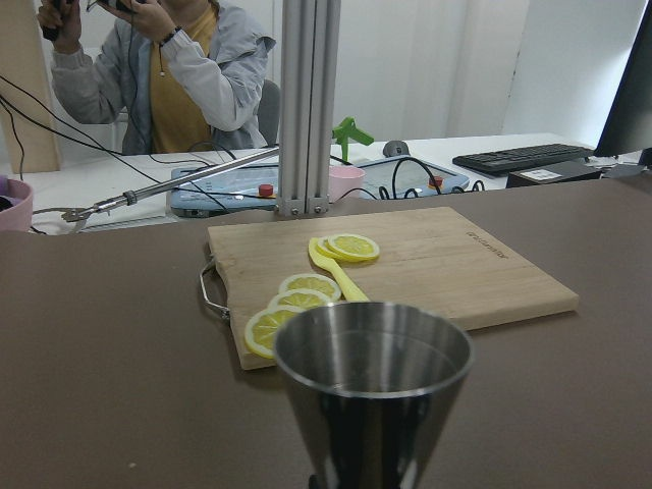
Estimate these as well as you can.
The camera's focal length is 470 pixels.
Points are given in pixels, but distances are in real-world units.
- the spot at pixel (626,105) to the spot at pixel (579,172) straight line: 19 cm
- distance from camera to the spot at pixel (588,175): 103 cm
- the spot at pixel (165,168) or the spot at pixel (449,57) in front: The spot at pixel (165,168)
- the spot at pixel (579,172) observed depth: 103 cm
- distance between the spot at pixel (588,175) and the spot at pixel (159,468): 105 cm
